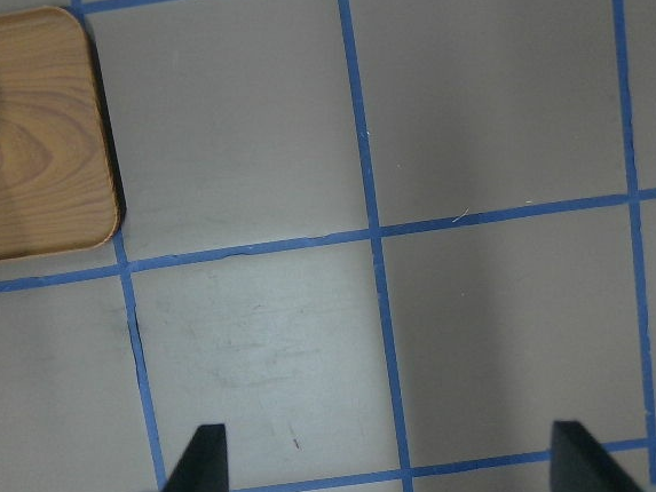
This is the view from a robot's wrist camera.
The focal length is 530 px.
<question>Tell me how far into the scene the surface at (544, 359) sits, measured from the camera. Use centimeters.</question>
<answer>50.3 centimeters.</answer>
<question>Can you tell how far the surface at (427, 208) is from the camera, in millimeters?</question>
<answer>493 millimeters.</answer>
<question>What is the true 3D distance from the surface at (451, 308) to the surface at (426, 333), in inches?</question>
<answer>1.3 inches.</answer>
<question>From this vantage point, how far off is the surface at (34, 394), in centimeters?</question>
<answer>53.2 centimeters.</answer>
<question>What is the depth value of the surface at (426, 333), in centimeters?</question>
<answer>50.6 centimeters.</answer>
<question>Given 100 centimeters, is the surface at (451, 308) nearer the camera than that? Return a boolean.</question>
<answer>True</answer>
